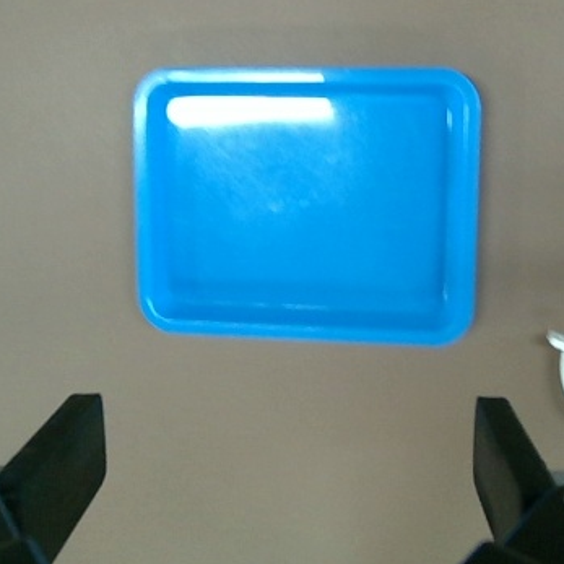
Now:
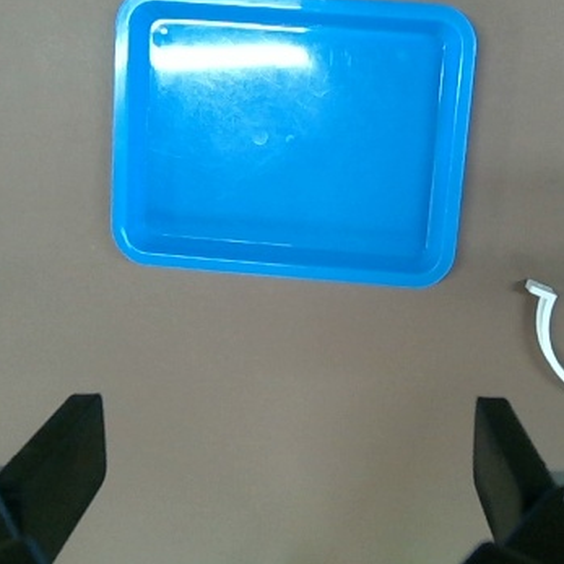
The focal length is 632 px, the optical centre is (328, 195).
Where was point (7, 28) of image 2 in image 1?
[34, 113]
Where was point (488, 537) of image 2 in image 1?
on the gripper
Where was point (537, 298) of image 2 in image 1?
[559, 351]
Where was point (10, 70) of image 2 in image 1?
[39, 152]
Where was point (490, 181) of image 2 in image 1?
[504, 235]
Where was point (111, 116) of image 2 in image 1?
[133, 190]
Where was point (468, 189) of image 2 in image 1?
[483, 244]
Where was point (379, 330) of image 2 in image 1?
[403, 388]
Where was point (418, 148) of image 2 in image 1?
[431, 207]
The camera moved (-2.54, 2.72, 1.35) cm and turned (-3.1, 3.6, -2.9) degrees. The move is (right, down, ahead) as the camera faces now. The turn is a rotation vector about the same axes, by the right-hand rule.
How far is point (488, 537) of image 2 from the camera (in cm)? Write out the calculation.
Same point in image 1: it moves with the camera, so can't triangulate
Depth: about 66.6 cm
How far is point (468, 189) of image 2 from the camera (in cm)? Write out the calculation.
Same point in image 1: (483, 244)
Lens distortion: small
With the camera's turn undone = (483, 244) rotated by (3.1, -3.6, 2.9) degrees = (439, 216)
Parallax in x = 439 - 468 = -29 px
Pixels from centre = 439 - 328 = 111 px
Depth = (focal length * move right - pixels from centre * move ahead) / parallax = (632 * (-2.54) - 111 * 1.35) / (-29) = (-1605.28 - 149.85) / (-29) = -1755.13 / (-29) = 60.5 cm
